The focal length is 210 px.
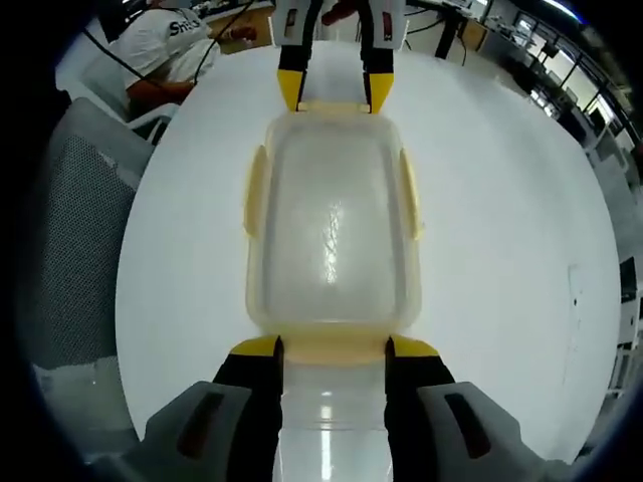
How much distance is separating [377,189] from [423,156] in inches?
2.73

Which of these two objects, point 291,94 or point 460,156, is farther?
point 460,156

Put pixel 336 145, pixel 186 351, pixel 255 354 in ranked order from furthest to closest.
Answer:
pixel 336 145
pixel 186 351
pixel 255 354

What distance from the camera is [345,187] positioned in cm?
16.7

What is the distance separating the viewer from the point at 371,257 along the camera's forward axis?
14.2 cm

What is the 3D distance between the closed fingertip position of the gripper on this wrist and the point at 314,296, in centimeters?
3.0

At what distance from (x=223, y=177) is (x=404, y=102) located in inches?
8.83

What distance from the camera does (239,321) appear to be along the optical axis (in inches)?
5.50

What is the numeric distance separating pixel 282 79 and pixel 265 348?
183 millimetres

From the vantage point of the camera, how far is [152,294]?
5.63 inches

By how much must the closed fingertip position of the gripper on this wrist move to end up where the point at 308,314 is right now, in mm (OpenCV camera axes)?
(-24, -10, 4)

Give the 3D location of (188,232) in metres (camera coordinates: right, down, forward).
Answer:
(-0.125, -0.011, 0.160)

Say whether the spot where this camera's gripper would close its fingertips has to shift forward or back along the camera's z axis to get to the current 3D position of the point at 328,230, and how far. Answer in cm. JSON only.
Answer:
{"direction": "forward", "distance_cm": 2.1}

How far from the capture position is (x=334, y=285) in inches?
5.35

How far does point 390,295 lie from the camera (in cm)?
13.2

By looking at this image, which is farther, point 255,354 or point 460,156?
point 460,156

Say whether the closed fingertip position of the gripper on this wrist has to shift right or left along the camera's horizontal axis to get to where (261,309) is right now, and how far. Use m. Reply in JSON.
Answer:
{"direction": "left", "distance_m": 0.059}

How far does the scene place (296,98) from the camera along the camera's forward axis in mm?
146

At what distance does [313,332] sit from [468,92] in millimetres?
417

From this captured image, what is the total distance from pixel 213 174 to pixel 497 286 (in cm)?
28.7

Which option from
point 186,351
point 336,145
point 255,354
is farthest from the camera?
point 336,145

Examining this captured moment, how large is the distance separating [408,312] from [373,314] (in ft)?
0.092

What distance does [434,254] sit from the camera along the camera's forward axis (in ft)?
0.507

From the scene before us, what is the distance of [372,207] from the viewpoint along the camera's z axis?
0.162m

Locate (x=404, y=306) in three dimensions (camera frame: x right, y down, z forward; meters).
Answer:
(0.051, 0.042, 0.134)

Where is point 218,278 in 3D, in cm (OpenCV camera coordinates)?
(-8.6, 2.7, 14.9)
